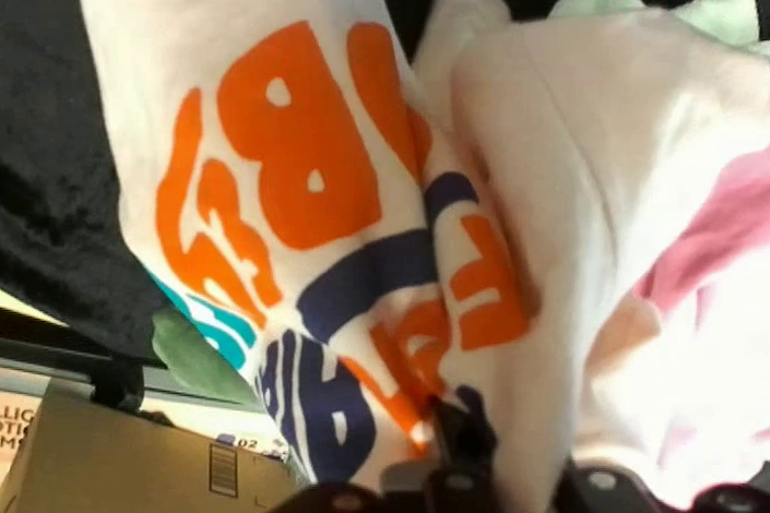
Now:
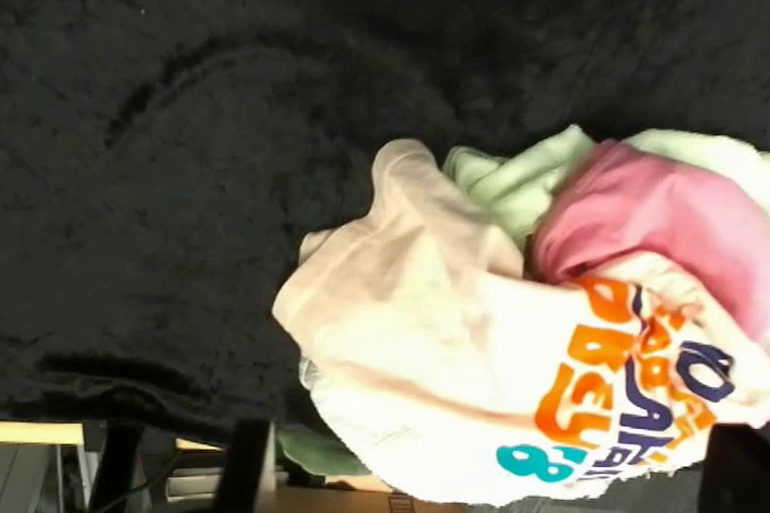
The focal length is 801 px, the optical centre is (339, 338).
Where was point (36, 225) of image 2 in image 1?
out of view
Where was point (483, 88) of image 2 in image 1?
out of view
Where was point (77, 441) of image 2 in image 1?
out of view
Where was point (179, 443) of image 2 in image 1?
out of view
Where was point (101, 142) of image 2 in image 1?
out of view
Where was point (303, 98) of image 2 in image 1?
out of view
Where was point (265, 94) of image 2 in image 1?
out of view
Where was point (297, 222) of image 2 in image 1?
out of view
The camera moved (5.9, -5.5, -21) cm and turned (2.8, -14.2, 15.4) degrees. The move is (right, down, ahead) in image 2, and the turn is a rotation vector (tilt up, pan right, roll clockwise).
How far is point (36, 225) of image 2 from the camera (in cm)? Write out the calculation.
Same point in image 1: out of view, so can't triangulate
Estimated depth ≈ 55.8 cm
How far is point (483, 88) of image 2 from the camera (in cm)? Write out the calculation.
Same point in image 1: out of view, so can't triangulate
Estimated depth ≈ 52.1 cm
